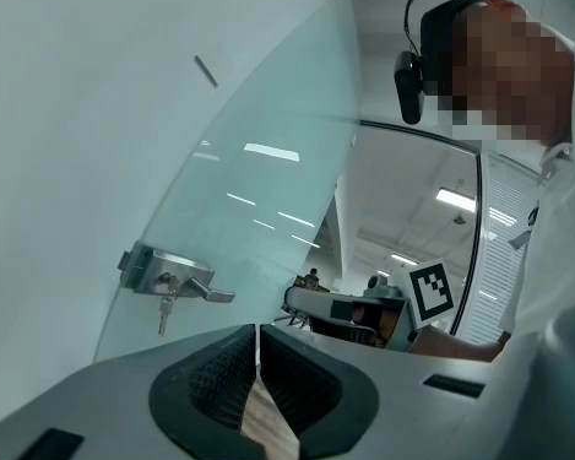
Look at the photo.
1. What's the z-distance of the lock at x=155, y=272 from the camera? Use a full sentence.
Measured from the camera, the lock at x=155, y=272 is 9 inches away.
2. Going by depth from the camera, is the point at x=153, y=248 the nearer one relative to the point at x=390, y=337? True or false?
False.
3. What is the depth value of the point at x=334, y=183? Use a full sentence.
From the lens, the point at x=334, y=183 is about 43 inches away.
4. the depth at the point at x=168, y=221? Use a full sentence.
The point at x=168, y=221 appears at a camera distance of 10 inches.
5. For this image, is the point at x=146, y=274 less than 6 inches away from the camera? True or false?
False.
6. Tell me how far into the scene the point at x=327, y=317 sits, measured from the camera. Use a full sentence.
From where the picture was taken, the point at x=327, y=317 is about 7 inches away.
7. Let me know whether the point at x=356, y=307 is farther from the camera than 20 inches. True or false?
False.
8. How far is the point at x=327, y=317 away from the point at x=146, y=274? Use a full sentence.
A straight line from the point at x=327, y=317 to the point at x=146, y=274 would be 10 inches long.
